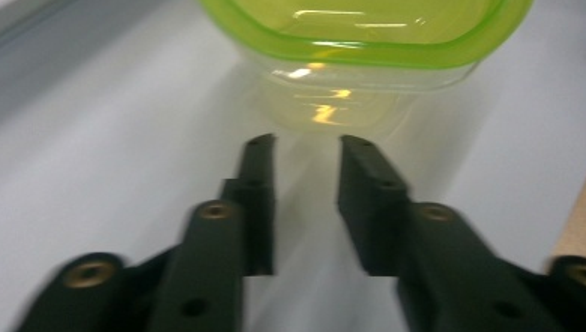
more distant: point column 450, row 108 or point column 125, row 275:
Point column 450, row 108.
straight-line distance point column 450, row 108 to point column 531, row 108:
3.9 cm.
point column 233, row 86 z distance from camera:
15.5 cm.
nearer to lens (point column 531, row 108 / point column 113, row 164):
Point column 113, row 164.
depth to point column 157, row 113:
14.7 cm.
